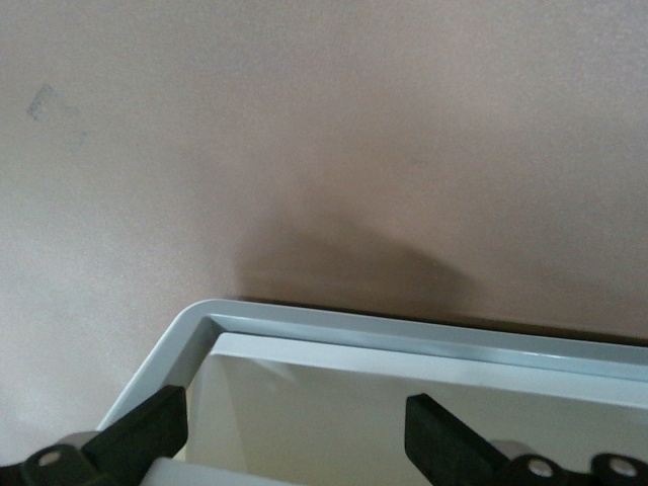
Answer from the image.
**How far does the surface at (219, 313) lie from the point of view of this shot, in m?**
0.174

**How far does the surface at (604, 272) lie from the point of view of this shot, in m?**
0.147

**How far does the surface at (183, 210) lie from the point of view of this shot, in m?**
0.174

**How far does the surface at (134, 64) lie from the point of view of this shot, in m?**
0.143

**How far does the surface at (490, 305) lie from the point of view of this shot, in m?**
0.166

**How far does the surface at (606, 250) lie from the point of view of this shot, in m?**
0.142

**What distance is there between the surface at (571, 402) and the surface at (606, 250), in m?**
0.058

